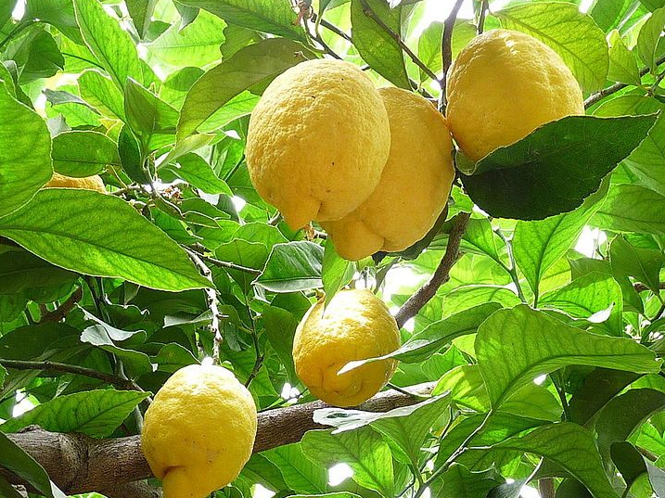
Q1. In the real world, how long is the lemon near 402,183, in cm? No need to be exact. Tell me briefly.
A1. Best guess, 8 cm.

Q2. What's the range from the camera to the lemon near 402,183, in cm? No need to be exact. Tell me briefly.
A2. Roughly 60 cm.

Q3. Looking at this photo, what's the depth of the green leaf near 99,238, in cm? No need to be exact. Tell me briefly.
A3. About 60 cm.

